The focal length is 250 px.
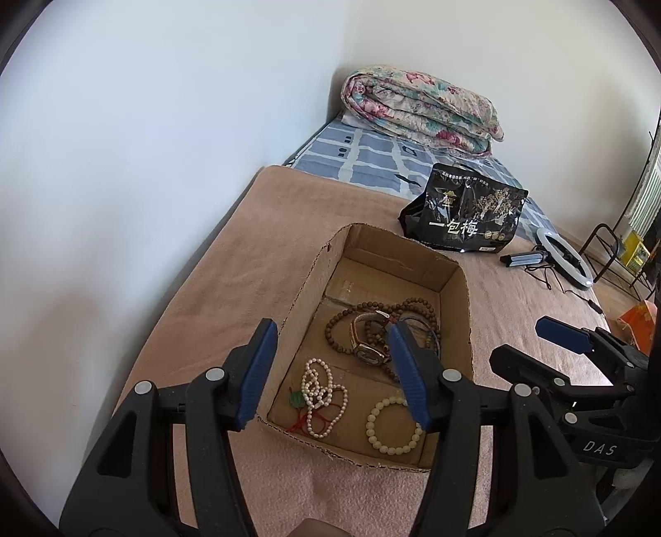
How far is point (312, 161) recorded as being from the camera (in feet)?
2.100

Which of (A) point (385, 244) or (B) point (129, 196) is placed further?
(A) point (385, 244)

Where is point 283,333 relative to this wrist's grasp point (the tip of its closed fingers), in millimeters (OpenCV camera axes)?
(-40, 27, 75)

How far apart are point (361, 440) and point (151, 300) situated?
0.918 ft

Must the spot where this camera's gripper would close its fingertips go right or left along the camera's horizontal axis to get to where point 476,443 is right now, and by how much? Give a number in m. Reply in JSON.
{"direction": "right", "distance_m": 0.036}

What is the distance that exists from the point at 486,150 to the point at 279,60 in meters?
0.991

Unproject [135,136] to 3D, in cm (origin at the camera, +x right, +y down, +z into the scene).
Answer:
(-18.3, -11.6, 16.5)

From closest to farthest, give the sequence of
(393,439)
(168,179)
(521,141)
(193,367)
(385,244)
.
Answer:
1. (393,439)
2. (193,367)
3. (168,179)
4. (385,244)
5. (521,141)

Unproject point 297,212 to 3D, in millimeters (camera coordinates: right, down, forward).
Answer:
(-58, -82, 431)

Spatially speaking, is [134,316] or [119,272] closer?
[119,272]

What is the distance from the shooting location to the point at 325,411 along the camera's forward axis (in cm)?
20.7

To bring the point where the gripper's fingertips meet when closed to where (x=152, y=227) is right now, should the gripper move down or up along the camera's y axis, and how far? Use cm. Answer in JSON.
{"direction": "up", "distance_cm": 7.1}

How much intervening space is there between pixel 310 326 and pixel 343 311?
0.141 ft

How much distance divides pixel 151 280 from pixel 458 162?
1104 millimetres

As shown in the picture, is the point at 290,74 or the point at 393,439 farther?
the point at 290,74

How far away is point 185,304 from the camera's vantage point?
10.38 inches

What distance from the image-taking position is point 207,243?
1.195 ft

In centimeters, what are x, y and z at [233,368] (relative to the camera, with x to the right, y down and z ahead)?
(-3.7, 4.1, 8.6)

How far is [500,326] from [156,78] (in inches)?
21.17

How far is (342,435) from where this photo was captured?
0.633 ft

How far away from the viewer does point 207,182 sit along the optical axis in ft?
1.059

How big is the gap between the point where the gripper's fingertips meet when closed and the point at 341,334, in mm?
152

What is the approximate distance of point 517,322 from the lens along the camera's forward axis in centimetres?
32.9

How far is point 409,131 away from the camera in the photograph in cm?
96.3

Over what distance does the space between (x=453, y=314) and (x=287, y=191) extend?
1.172ft

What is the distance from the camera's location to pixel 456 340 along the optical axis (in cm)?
24.9

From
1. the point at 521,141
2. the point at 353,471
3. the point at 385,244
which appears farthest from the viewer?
the point at 521,141
